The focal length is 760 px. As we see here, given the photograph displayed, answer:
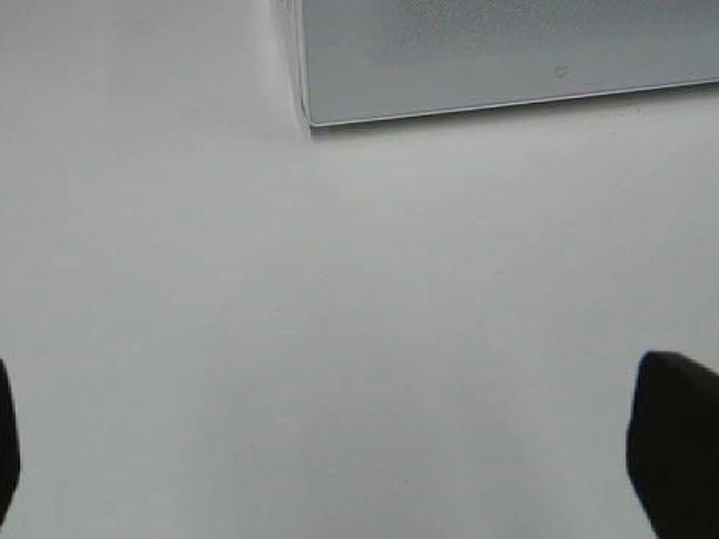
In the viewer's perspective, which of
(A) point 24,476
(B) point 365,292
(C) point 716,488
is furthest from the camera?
(B) point 365,292

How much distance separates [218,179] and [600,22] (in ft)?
0.876

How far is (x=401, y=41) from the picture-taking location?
47.0cm

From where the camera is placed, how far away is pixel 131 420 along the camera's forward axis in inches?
15.79

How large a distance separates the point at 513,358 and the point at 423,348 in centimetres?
4.8

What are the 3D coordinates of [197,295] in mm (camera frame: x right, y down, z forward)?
(-95, 16, 450)

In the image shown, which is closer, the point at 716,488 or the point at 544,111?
the point at 716,488

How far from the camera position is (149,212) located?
0.494 m

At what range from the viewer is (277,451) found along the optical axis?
1.274 ft

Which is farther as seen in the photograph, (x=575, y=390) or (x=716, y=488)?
(x=575, y=390)

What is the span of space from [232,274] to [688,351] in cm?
25.5

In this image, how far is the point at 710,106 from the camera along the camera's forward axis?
0.534 m

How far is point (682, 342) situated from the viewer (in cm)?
42.1

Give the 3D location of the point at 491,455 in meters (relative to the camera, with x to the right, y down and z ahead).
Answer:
(0.064, 0.090, 0.385)

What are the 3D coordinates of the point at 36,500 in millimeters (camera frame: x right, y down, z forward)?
(-156, 111, 376)

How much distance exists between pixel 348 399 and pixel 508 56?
0.811ft

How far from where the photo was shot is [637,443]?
0.127m

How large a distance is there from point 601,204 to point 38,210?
0.363 m

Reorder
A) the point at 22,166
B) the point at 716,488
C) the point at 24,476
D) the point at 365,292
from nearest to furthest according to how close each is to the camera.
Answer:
the point at 716,488
the point at 24,476
the point at 365,292
the point at 22,166

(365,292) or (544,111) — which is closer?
(365,292)

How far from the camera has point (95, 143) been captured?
0.539 m

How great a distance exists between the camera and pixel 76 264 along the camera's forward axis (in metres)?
0.469

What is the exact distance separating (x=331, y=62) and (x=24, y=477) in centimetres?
29.1
